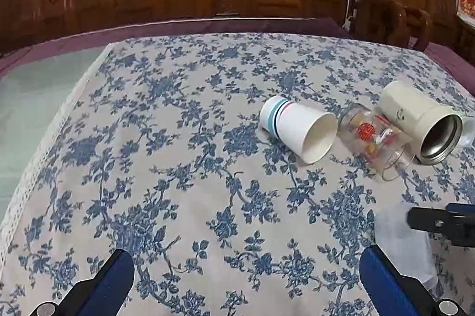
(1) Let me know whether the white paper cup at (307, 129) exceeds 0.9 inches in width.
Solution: Yes.
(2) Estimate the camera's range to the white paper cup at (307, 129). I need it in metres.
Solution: 0.31 metres.
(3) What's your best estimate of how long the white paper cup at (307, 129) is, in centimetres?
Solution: 10 centimetres.
